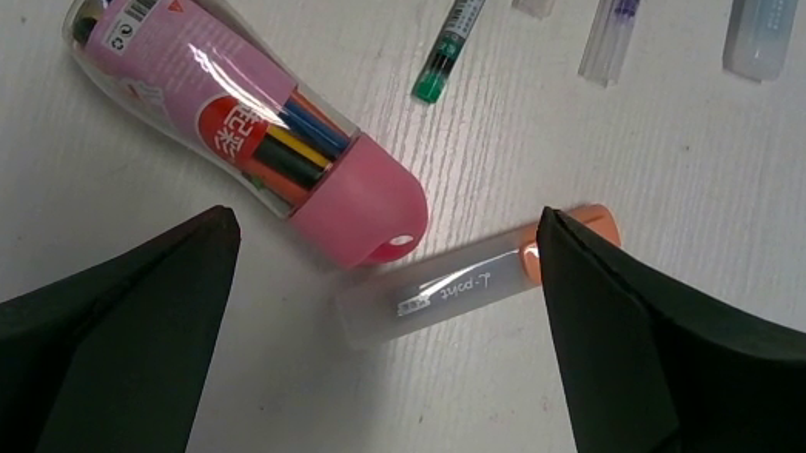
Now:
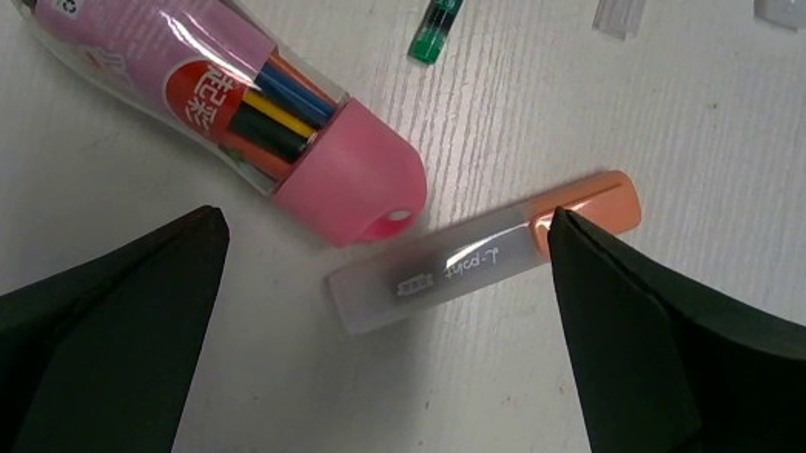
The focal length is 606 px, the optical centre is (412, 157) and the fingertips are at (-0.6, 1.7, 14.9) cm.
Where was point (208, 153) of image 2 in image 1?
[230, 178]
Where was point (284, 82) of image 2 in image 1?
[304, 117]
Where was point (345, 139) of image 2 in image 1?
[357, 169]
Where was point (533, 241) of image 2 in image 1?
[522, 267]
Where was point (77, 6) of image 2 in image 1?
[125, 44]
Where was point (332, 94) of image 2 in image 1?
[345, 129]
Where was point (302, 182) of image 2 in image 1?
[317, 208]
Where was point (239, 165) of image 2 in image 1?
[259, 190]
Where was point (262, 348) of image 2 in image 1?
[270, 361]
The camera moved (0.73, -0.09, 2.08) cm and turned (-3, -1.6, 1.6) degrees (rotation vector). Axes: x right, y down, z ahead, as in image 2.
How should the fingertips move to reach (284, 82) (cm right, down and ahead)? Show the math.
In image 1: (304, 117)
Lens distortion: small
Corrected for the turn = (304, 117) rotated by (3, 1.6, -1.6) degrees = (319, 88)
Disparity in x = 319 − 284 = 35 px
Pixels from centre = 319 − 412 = -93 px
Depth = (focal length × move right − pixels from centre × move ahead) / disparity = (606 × 0.73 − (-93) × 2.08) / 35 = (442.38 − (-193.44)) / 35 = 635.82 / 35 = 18.2 cm
Right of the camera = (x − centre x) × depth / focal length = (284 − 412) × 18.2 / 606 = -3.8 cm
Down from the camera = (y − centre y) × depth / focal length = (82 − 157) × 18.2 / 606 = -2.3 cm
Offset = (right, down, depth) − fingertips = (-3.8, -2.3, 18.2) − (-0.6, 1.7, 14.9) = (-3.2, -4.0, 3.3) cm
Between the fingers? no
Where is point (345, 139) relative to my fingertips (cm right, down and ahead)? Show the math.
In image 1: (357, 169)
Lens distortion: small
Corrected for the turn = (357, 169) rotated by (3, 1.6, -1.6) degrees = (374, 139)
Disparity in x = 374 − 345 = 29 px
Pixels from centre = 374 − 412 = -38 px
Depth = (focal length × move right − pixels from centre × move ahead) / disparity = (606 × 0.73 − (-38) × 2.08) / 29 = (442.38 − (-79.04)) / 29 = 521.42 / 29 = 18.0 cm
Right of the camera = (x − centre x) × depth / focal length = (345 − 412) × 18.0 / 606 = -2.0 cm
Down from the camera = (y − centre y) × depth / focal length = (139 − 157) × 18.0 / 606 = -0.5 cm
Offset = (right, down, depth) − fingertips = (-2.0, -0.5, 18.0) − (-0.6, 1.7, 14.9) = (-1.4, -2.2, 3.1) cm
Between the fingers? no
